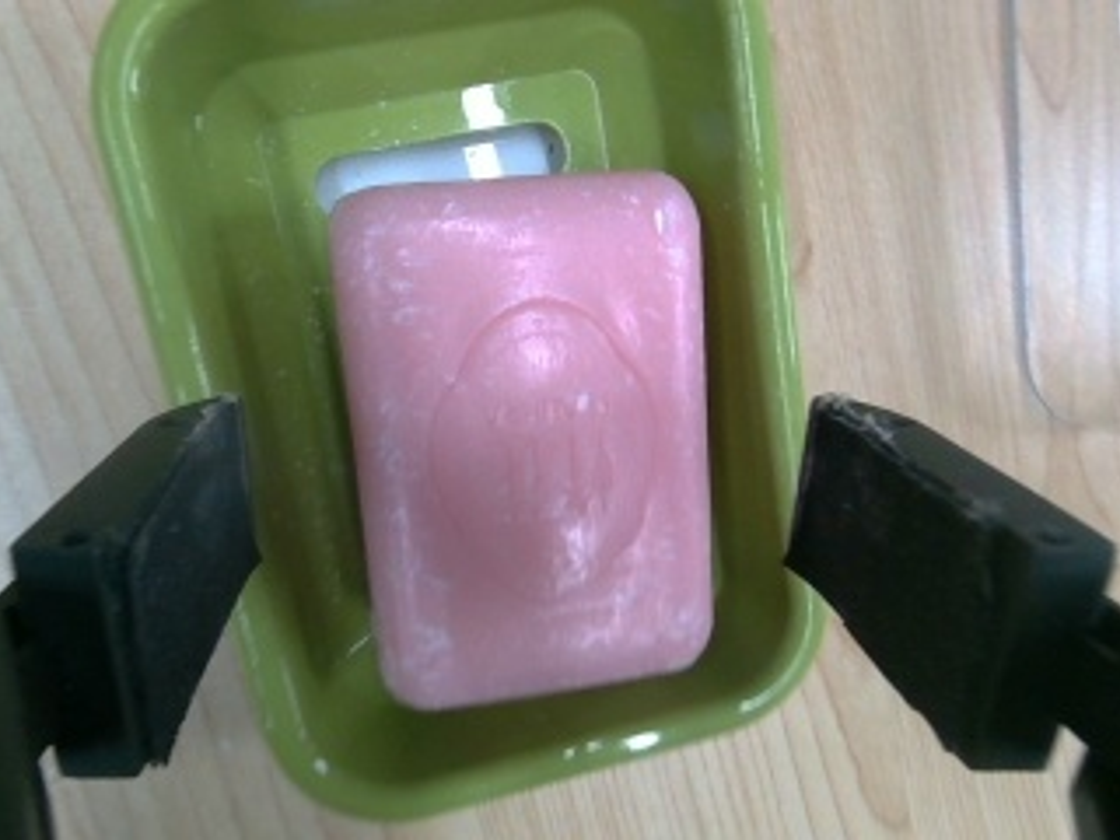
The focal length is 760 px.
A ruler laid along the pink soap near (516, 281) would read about 0.070m.
